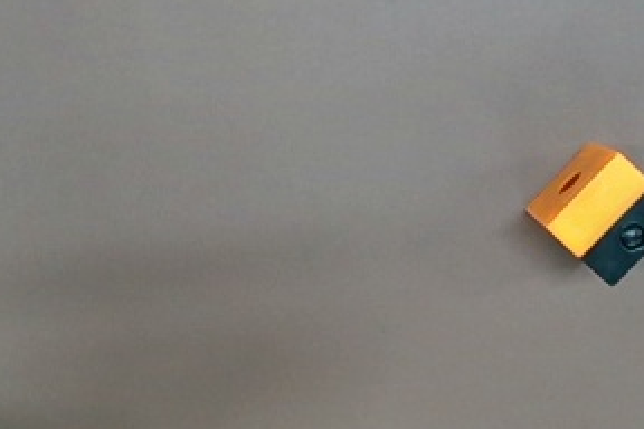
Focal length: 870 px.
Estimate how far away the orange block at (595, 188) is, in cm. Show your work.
Actual size ≈ 7.1 cm
Edges: (552, 233), (626, 158)
Size in pixels = √((626 − 552)² + (233 − 158)²) = 105 px
Distance = focal length × actual size ÷ size in pixels = 870 × 7.1 ÷ 105 = 58.8 cm
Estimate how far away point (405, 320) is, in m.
0.684
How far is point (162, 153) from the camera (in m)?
0.670
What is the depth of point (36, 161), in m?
0.674
